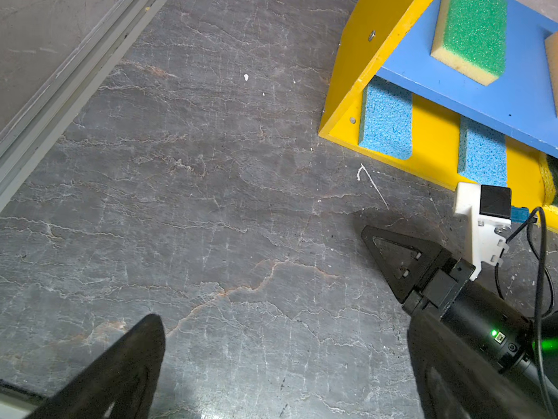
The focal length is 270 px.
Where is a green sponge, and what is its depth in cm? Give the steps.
Pixel: (470, 36)
Edge pixels: (437, 21), (505, 34)
Apparent size = sqrt((505 - 437)^2 + (34 - 21)^2) = 69 px
True size: about 7.4 cm
Depth = focal length * true size / apparent size = 270 * 7.4 / 69 = 29.0 cm
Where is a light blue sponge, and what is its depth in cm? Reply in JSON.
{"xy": [386, 104], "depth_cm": 39.8}
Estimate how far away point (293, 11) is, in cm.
45.0
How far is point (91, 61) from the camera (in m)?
0.34
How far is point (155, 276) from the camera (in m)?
0.28
